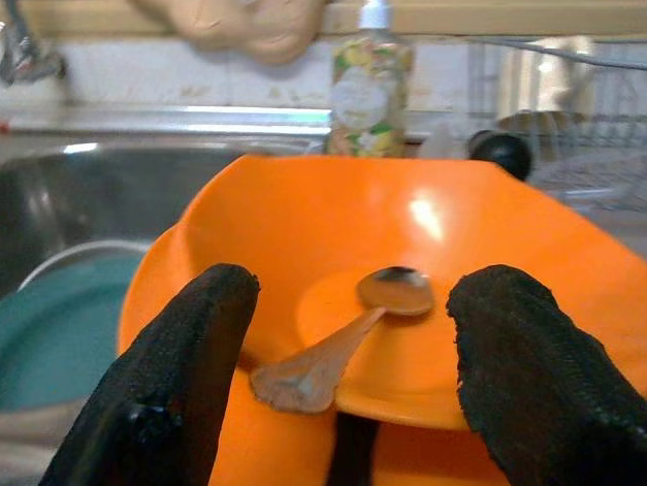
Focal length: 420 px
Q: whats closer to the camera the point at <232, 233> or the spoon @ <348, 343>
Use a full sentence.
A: For the point at <232, 233> versus the spoon @ <348, 343>, closer to the camera is the spoon @ <348, 343>.
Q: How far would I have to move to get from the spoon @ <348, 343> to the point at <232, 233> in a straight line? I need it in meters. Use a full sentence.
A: In the real scene, the spoon @ <348, 343> and the point at <232, 233> are separated by 0.08 metres, point to point.
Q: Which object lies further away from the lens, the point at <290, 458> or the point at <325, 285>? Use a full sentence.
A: Between the point at <290, 458> and the point at <325, 285>, the one lying at greater depth is the point at <325, 285>.
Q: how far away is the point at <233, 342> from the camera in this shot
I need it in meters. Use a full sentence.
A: The camera is separated from the point at <233, 342> by 0.09 metres.
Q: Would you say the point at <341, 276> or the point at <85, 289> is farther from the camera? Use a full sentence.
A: Between the point at <341, 276> and the point at <85, 289>, the greater distance from the camera belongs to the point at <85, 289>.
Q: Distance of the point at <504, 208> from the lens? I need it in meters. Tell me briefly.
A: The point at <504, 208> is at a depth of 0.23 metres.
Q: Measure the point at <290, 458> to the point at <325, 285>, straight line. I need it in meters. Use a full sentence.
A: As the crow flies, the point at <290, 458> to the point at <325, 285> is 0.10 metres.
